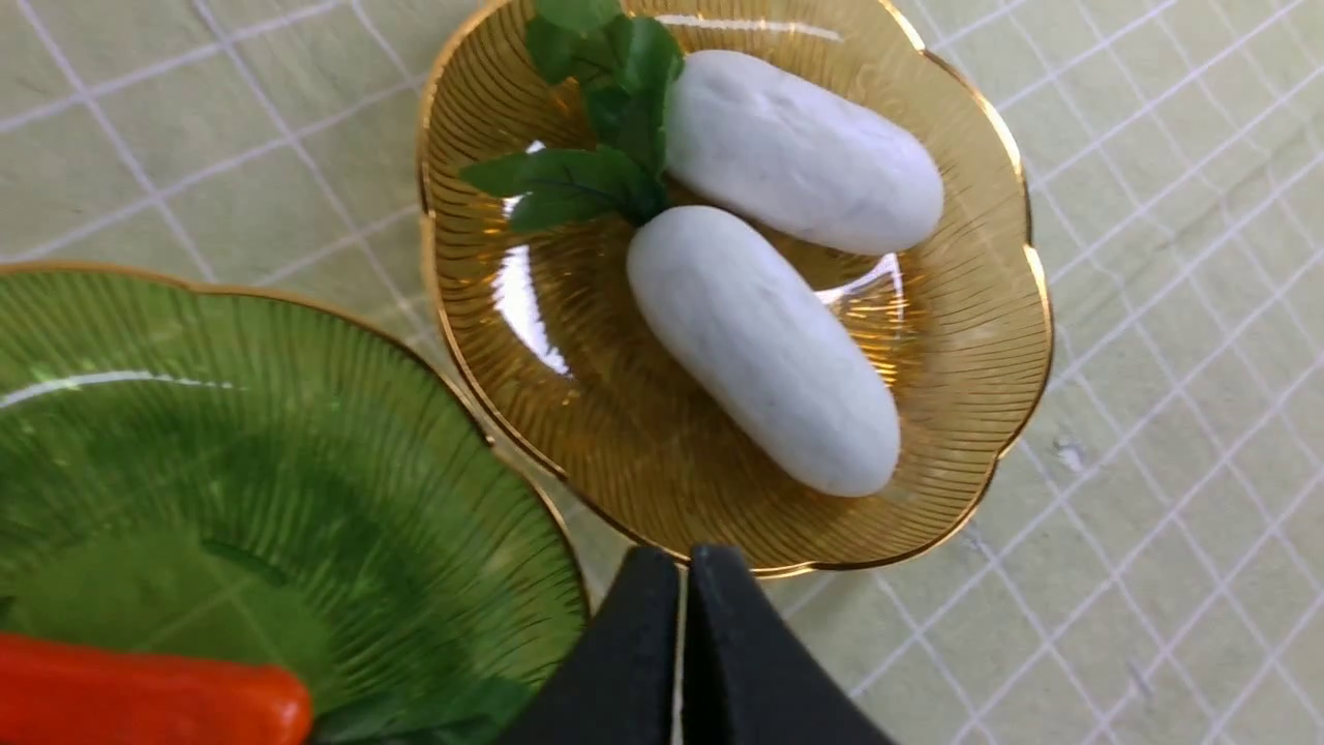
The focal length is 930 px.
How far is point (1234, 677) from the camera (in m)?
0.414
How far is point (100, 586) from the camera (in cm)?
27.6
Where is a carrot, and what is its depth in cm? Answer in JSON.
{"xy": [85, 694], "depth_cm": 24.3}
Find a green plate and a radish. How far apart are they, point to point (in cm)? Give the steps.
Green plate: pixel (269, 510), depth ≈ 29.4 cm
Radish: pixel (783, 151), depth ≈ 33.3 cm
Difference in the image plane ≈ 20.7 cm
Depth difference = 33.3 − 29.4 = 3.9 cm
Total distance = √(difference in the image plane² + depth difference²) = √(20.7² + 3.9²) = 21.1 cm
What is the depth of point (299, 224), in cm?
31.7
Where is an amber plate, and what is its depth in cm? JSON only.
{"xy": [572, 376], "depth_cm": 33.5}
